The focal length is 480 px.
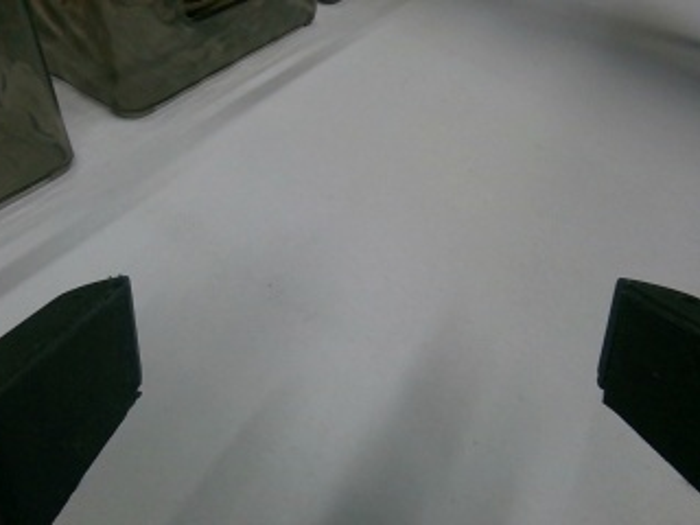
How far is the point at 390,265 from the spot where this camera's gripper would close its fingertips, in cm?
6.6

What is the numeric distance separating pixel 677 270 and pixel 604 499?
4.52 inches

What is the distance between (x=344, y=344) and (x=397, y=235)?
0.181 feet

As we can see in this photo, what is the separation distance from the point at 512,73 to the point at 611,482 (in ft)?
0.774

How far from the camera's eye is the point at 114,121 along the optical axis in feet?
0.655

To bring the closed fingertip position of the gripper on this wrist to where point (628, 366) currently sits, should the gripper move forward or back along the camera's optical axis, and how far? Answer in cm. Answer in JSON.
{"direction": "back", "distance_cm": 3.3}

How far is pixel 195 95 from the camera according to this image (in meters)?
0.221

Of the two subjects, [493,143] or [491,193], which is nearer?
[491,193]

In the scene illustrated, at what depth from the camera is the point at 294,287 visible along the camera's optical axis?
0.538ft

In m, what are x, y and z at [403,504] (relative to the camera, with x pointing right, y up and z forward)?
(0.014, -0.064, 0.127)

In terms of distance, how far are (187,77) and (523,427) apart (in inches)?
7.85

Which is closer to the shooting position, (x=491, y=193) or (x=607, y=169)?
(x=491, y=193)

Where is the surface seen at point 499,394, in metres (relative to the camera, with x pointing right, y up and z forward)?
(0.047, -0.042, 0.153)

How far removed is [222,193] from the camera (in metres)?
0.185

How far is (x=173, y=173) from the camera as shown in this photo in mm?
187

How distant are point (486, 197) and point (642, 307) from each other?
0.467 ft

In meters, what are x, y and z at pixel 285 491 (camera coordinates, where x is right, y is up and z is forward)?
(-0.017, -0.060, 0.123)

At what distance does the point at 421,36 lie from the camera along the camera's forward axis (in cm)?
30.2

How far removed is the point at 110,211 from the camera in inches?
6.66

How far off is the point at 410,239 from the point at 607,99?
0.190 metres

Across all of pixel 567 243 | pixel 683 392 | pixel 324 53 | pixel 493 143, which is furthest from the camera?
pixel 324 53

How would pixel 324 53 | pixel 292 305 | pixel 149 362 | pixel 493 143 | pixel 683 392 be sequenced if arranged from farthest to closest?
pixel 324 53
pixel 493 143
pixel 292 305
pixel 149 362
pixel 683 392

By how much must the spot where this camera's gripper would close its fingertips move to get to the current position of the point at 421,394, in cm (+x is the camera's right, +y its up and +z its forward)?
(1.8, -3.3, 3.4)

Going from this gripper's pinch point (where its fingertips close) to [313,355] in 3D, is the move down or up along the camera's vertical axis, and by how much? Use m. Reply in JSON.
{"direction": "down", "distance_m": 0.022}

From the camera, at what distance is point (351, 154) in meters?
0.216

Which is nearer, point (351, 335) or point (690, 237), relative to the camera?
point (351, 335)

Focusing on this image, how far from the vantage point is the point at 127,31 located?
0.177 m
